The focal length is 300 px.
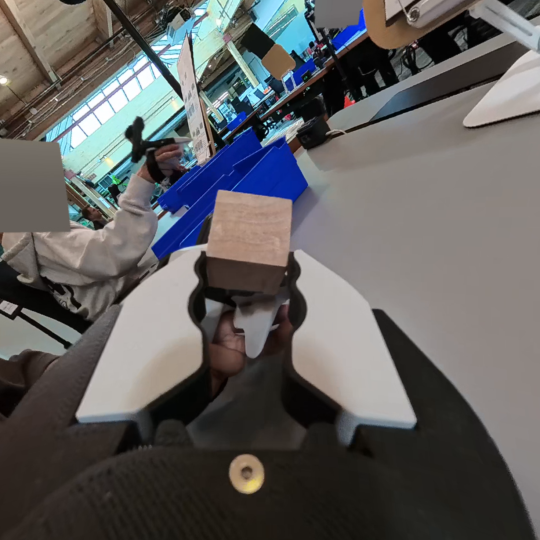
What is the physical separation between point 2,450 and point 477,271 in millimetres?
261

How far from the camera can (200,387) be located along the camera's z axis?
0.071 metres

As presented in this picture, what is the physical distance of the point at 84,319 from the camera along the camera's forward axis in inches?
40.72

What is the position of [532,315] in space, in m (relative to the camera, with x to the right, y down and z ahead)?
(0.147, 0.026, 0.180)

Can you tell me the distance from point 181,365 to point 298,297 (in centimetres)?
4.5

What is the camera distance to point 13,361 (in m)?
0.348

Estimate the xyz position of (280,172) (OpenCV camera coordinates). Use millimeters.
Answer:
(15, -174, 527)

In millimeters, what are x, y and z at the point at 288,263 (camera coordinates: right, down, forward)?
(8, -3, 135)

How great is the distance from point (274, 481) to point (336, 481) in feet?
0.034

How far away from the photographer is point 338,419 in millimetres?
67

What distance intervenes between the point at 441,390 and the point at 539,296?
0.161 meters

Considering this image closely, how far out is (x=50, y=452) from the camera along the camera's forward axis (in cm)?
5.3

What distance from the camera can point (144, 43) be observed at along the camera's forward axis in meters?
1.631

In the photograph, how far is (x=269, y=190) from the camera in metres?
0.521

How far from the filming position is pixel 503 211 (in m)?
0.247

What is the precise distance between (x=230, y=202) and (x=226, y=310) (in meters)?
0.136

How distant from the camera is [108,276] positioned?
0.951 m
